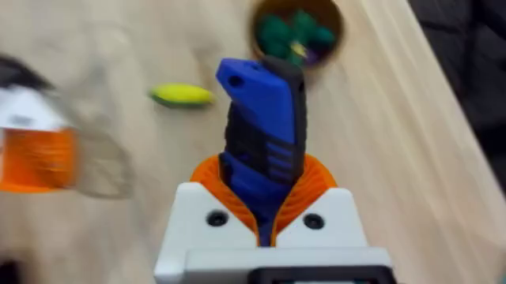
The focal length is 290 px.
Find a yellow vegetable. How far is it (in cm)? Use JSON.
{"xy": [182, 95], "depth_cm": 43.9}
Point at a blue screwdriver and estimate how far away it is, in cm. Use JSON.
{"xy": [261, 135], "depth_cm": 14.8}
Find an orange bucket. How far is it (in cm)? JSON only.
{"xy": [298, 31], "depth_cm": 46.2}
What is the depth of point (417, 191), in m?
0.495
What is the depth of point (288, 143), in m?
0.147
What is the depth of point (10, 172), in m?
0.255
